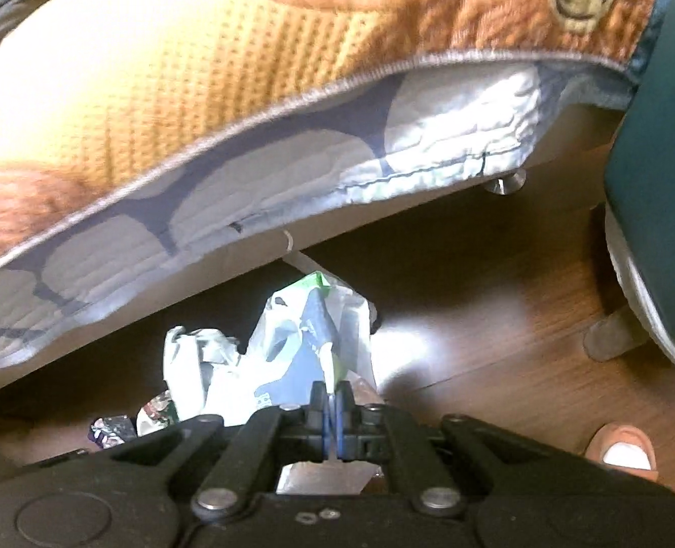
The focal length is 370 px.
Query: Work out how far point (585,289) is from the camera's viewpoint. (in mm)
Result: 384 mm.
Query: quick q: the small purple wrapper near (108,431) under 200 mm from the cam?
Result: No.
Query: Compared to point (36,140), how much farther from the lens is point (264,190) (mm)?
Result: 67 mm.
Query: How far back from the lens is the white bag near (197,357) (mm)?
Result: 217 mm.
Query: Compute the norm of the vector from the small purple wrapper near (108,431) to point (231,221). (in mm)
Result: 432 mm.
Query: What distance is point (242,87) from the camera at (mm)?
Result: 133 mm.
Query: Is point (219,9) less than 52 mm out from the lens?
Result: No.
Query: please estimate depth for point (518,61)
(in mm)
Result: 141 mm.
